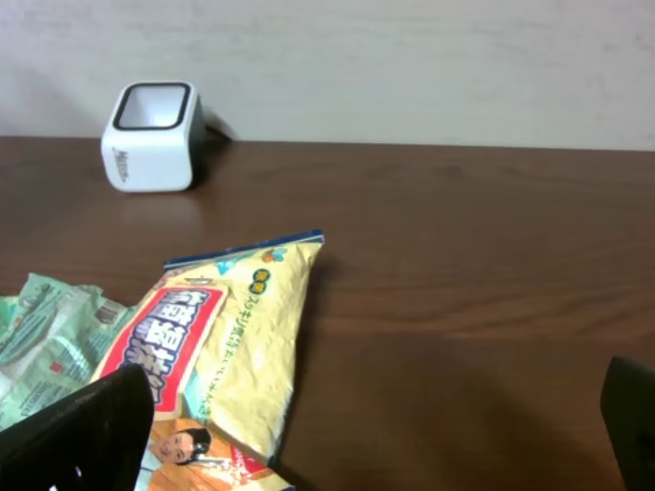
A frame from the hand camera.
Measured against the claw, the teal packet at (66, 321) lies left.
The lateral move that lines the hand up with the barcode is 175 millimeters to the left.
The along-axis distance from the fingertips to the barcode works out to 174 millimeters.
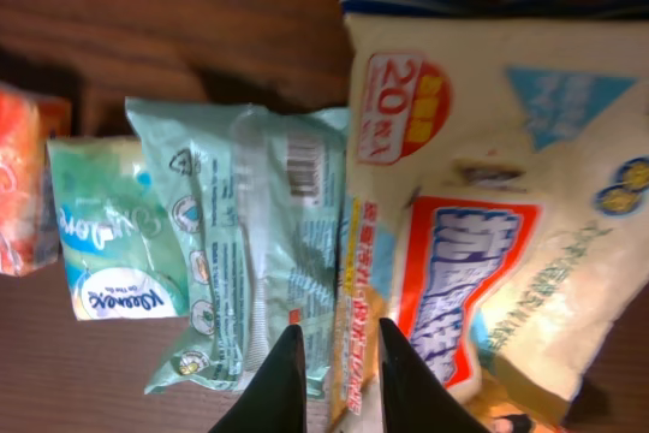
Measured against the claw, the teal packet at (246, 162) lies left.
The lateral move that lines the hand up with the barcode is 10 millimeters to the left.
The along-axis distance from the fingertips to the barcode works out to 74 millimeters.
